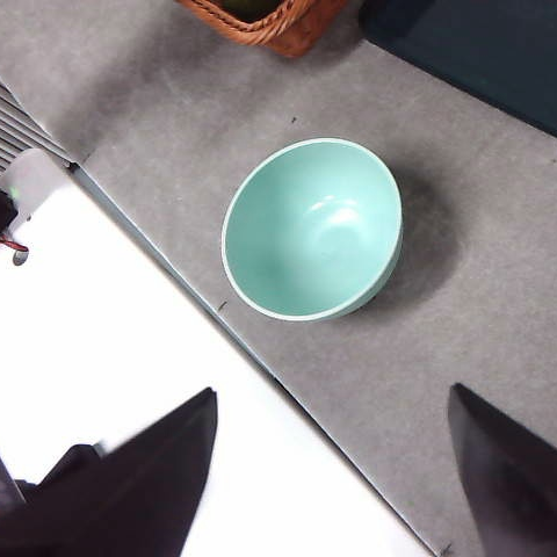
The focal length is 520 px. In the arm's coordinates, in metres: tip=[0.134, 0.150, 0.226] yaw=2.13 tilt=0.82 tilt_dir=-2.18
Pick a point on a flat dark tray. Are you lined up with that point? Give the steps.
Flat dark tray: pixel (554, 71)
Where the gripper would land if lowered vertically: (469, 449)
Offset right in the image ≈ 0.077 m
Offset up in the image ≈ 0.235 m
Image right, in the arm's axes = (cos(yaw), sin(yaw)) = (cos(2.13), sin(2.13)) = (-0.531, 0.848)
Image up, in the arm's axes = (-sin(yaw), cos(yaw)) = (-0.848, -0.531)
Move = offset right · image right + offset up · image up = 0.077 · (-0.531, 0.848) + 0.235 · (-0.848, -0.531) = (-0.240, -0.059) m
Target = tip + move = (0.134, 0.150) + (-0.240, -0.059) = (-0.106, 0.091) m
Length of the move = √((-0.240)² + (-0.059)²) = 0.247 m
Lined up (within 0.02 m)? 0.247 ≥ 0.02, so no
